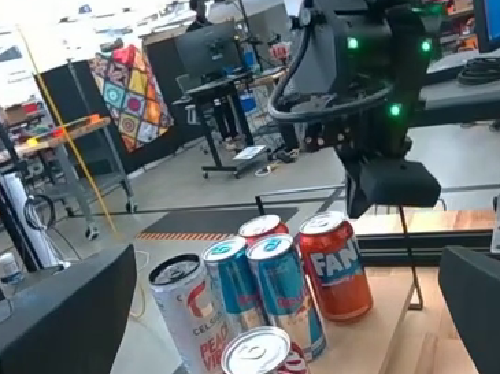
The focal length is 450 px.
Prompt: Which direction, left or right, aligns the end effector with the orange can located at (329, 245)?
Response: Right.

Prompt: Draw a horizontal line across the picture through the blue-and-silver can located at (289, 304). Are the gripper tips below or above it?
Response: Above.

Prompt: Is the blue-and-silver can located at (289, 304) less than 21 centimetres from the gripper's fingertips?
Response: No.

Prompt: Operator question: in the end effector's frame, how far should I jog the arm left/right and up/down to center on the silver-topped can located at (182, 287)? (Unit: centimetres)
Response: Left: 7.3 centimetres / down: 17.3 centimetres.

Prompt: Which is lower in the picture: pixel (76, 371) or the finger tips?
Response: Pixel (76, 371).

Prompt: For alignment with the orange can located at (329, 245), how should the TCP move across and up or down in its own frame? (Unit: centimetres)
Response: Right: 7.8 centimetres / down: 17.7 centimetres.

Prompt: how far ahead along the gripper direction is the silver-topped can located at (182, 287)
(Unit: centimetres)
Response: 25.9 centimetres.

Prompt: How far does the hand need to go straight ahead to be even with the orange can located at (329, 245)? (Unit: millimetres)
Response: 349 millimetres.

